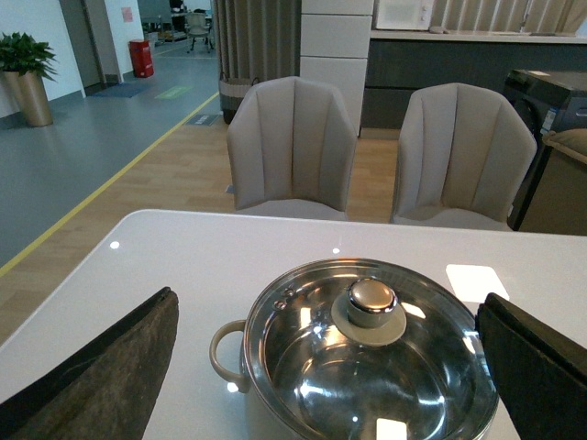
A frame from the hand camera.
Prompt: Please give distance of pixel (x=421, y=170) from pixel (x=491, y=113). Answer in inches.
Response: Just about 11.4 inches.

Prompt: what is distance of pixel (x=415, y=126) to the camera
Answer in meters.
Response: About 1.243 meters from the camera.

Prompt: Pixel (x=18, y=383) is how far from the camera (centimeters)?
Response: 46.7 centimeters, roughly.

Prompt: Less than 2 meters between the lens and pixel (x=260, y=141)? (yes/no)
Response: yes

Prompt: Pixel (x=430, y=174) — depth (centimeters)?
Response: About 133.4 centimeters.

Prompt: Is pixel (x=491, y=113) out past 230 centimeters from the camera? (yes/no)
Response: no

